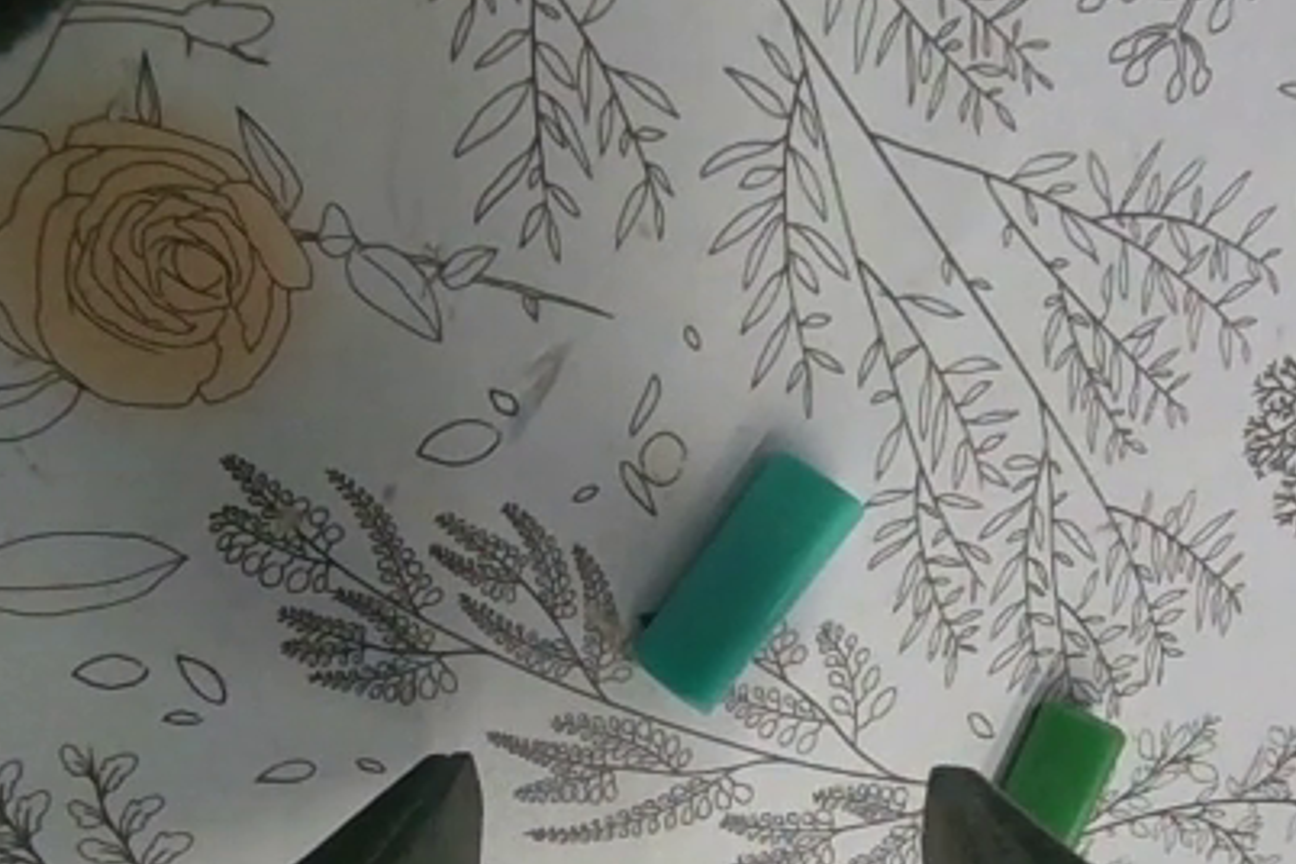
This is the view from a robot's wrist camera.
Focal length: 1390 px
The span of the teal cap located at x=794, y=517 along its longest direction is 3.0 centimetres.
The teal cap located at x=794, y=517 has a width of 1.2 centimetres.
The depth of the teal cap located at x=794, y=517 is 15.8 centimetres.
